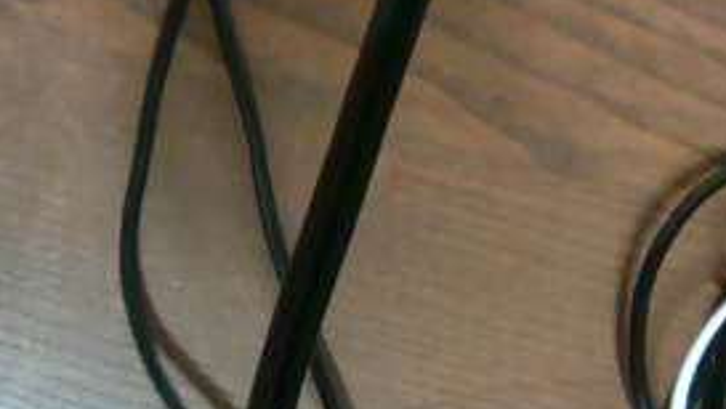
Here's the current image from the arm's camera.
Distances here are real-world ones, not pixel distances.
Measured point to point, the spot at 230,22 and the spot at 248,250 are 0.061 m apart.
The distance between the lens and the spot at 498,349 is 0.251 m.
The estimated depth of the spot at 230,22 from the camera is 0.232 m.
